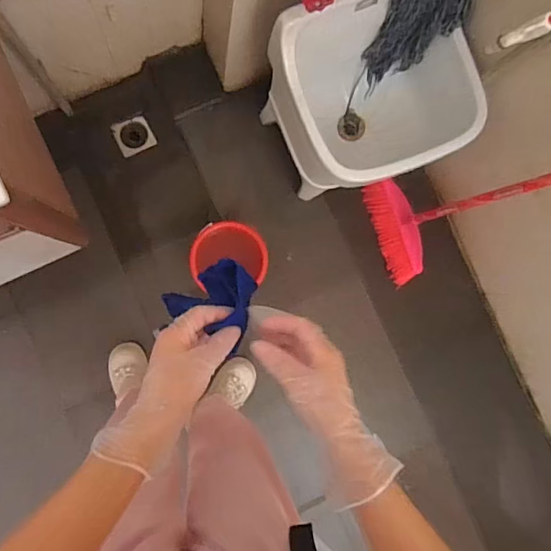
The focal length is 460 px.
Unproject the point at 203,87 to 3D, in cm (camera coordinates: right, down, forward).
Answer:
(-20.6, -52.9, 125.0)

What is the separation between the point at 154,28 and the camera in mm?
1101

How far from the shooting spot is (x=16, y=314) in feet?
3.977

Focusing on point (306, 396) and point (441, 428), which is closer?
point (306, 396)

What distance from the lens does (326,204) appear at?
1355 millimetres

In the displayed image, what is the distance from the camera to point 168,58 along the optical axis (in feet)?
3.983

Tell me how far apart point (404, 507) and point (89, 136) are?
3.948 ft

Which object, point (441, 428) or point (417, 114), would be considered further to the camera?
point (441, 428)

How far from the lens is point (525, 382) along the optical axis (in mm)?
1424

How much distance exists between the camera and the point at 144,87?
1.233 m

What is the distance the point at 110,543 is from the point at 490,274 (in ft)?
4.001

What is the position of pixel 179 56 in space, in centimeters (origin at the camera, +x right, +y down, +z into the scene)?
(-26.7, -60.2, 121.4)

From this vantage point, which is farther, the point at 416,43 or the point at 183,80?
the point at 183,80

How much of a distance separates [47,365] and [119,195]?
1.738 ft

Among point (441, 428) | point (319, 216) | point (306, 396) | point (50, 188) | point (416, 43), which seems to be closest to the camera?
point (306, 396)

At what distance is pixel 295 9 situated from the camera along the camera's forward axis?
817mm

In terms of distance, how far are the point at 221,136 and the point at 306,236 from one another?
39.2 cm

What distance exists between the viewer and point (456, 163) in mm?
1250

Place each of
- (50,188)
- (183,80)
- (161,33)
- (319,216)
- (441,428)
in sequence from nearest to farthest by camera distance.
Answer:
(50,188) < (161,33) < (183,80) < (319,216) < (441,428)

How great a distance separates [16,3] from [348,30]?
725 mm

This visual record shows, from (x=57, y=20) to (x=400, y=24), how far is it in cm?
75.5

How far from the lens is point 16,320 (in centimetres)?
121.7

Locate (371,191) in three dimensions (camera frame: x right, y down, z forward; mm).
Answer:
(266, -245, 1335)
